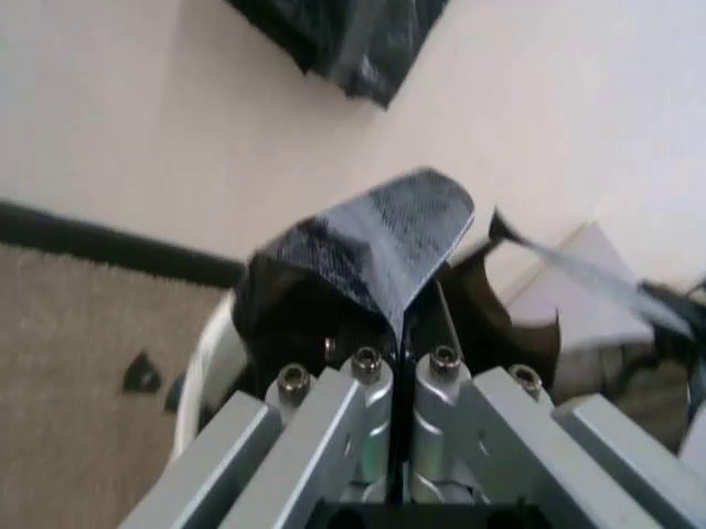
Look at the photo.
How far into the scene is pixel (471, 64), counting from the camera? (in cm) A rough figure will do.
Approximately 53 centimetres.
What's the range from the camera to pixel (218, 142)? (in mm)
Approximately 466 millimetres.
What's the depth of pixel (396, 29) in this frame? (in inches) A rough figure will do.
Approximately 16 inches.
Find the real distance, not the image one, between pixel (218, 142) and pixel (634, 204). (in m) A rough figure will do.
Approximately 1.12 metres.
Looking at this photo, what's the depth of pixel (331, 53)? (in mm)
Approximately 326 millimetres.
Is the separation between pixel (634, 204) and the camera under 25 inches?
No.
